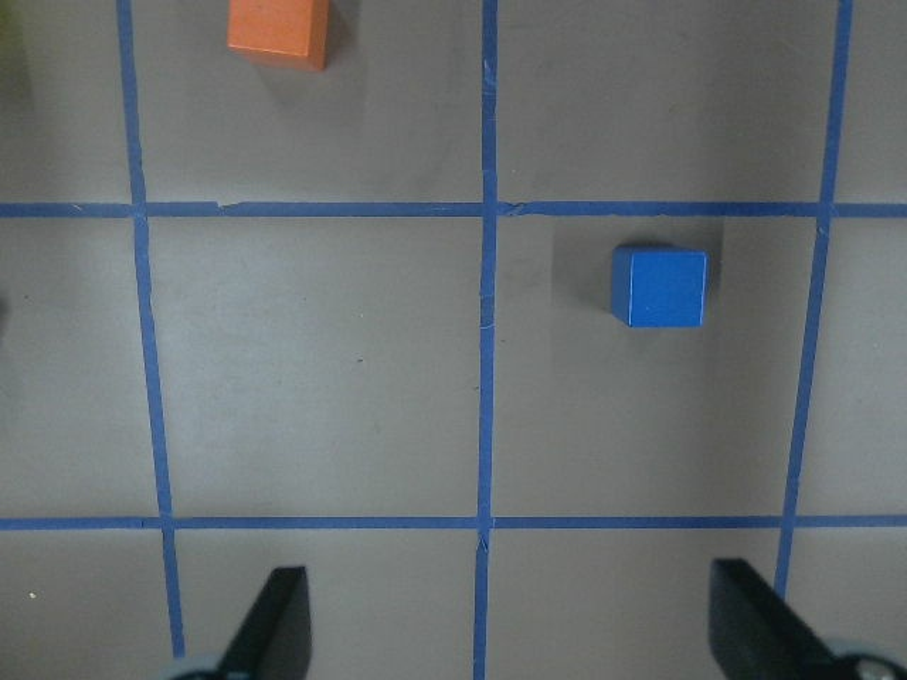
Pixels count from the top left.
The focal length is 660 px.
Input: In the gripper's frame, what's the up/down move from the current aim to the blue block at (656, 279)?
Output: 7.0 cm up
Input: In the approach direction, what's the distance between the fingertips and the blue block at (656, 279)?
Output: 27.2 cm
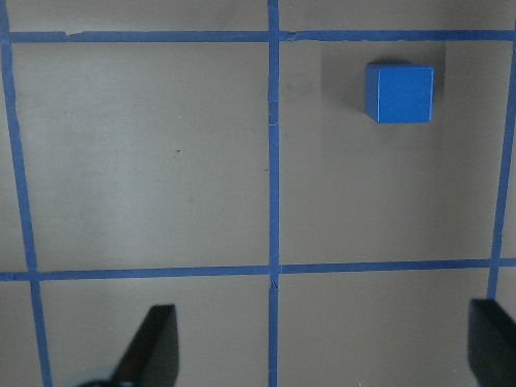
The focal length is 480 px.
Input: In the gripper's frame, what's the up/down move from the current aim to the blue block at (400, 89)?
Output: 7.6 cm up
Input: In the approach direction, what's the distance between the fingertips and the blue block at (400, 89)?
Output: 26.5 cm
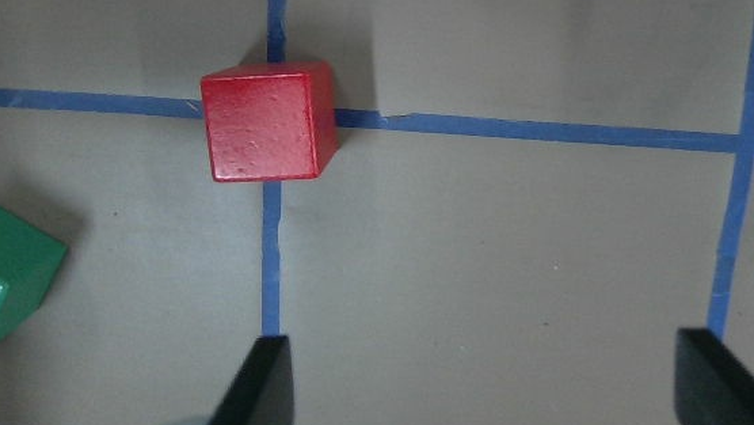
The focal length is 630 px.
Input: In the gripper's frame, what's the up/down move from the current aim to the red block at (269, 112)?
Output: 4.9 cm up
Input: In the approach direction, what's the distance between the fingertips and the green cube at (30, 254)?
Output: 16.1 cm
